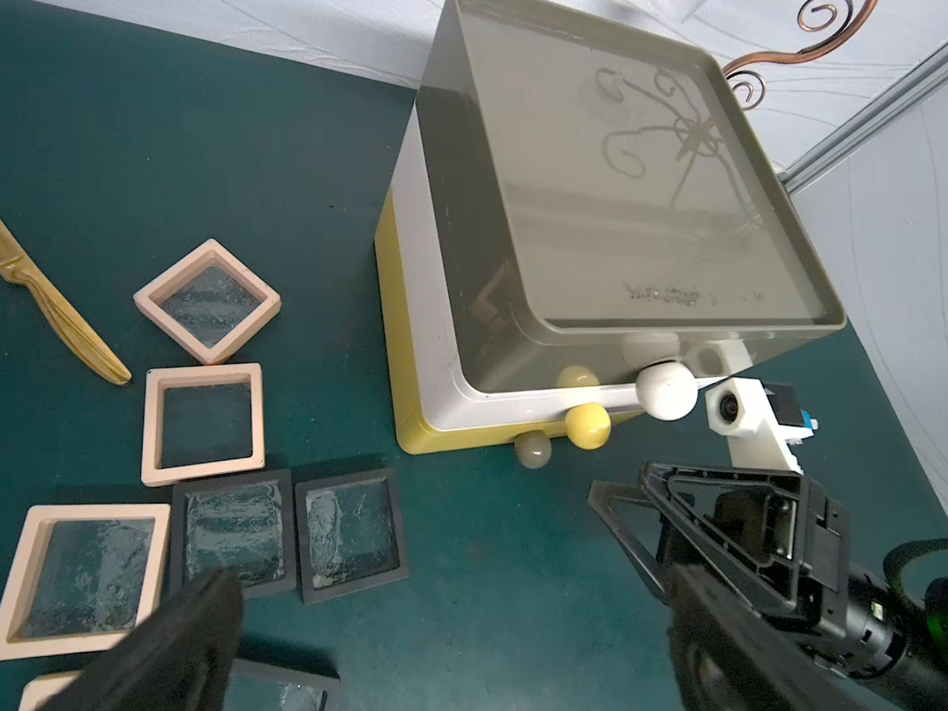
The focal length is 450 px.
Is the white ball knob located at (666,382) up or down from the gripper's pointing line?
It's down.
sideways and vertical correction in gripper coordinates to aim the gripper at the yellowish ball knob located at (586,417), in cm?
Move 8.0 cm right and 7.0 cm down.
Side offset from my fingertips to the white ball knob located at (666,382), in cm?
10.1 cm right, approximately.
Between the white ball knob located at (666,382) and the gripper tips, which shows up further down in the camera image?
In the camera image, the gripper tips appear further down.
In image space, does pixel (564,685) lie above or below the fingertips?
In the picture, pixel (564,685) is below the fingertips.
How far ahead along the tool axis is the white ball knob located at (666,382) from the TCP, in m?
0.120 m in the pointing direction.
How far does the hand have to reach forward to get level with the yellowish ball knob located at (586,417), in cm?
Approximately 16.1 cm.
